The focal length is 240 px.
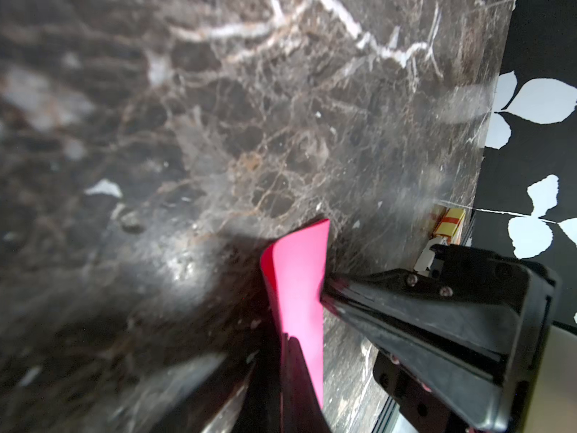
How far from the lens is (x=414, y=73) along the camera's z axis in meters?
0.150

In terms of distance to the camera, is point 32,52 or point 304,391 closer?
point 32,52

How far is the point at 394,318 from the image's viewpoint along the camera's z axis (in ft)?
0.348

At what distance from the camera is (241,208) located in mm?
74

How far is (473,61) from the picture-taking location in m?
0.264

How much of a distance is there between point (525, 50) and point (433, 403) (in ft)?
2.002

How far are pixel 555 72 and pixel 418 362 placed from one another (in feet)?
2.022

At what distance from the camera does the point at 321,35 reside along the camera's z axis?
83 mm

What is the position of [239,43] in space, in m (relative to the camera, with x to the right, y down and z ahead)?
(-0.013, -0.042, 0.061)

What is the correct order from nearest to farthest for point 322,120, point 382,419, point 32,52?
point 32,52, point 322,120, point 382,419

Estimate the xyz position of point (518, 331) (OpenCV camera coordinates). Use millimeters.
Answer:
(90, 42, 97)

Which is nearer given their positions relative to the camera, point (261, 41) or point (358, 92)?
point (261, 41)

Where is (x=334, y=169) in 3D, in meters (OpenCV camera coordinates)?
(0.020, -0.020, 0.107)

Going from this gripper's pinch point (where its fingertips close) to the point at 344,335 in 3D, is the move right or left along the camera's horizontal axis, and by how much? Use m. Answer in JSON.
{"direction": "right", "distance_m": 0.037}

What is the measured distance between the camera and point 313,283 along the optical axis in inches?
4.24

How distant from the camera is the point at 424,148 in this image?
19.6 cm

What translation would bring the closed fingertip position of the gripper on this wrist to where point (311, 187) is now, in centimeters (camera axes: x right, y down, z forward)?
(1.1, -5.9, 0.0)

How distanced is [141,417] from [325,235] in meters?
0.082

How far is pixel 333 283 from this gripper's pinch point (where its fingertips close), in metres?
0.032

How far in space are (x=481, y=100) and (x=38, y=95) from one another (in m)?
0.464

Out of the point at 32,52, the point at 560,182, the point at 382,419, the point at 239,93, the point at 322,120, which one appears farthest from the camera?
the point at 560,182

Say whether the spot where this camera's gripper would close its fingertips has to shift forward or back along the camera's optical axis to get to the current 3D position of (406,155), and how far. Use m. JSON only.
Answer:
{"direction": "forward", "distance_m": 0.073}

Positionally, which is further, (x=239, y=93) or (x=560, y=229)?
(x=560, y=229)

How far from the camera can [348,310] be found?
10.6 cm

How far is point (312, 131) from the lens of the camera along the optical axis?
9.0 cm

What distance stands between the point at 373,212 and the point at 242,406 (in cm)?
11.6
